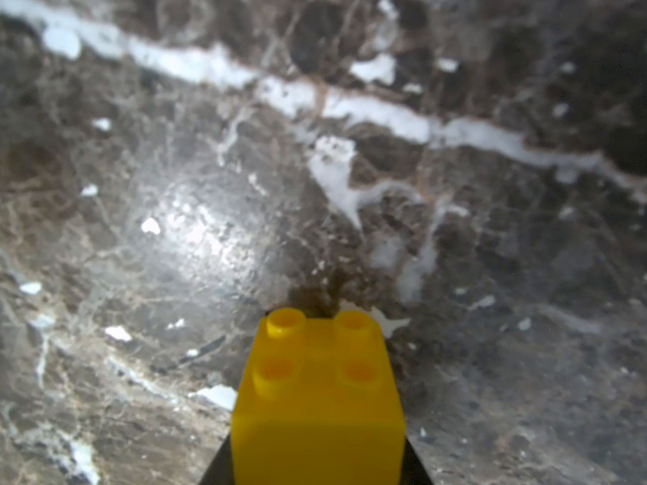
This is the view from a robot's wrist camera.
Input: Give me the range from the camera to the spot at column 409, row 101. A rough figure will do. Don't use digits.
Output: three inches
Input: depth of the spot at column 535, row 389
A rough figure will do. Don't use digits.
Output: four inches
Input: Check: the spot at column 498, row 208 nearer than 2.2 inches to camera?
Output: no
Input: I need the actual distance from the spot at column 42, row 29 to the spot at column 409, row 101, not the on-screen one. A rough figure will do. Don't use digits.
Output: three inches
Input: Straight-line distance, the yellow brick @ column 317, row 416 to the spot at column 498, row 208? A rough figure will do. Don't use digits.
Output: two inches
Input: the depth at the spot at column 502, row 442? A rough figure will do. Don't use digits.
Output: four inches
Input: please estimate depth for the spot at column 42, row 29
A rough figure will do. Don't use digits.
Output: three inches
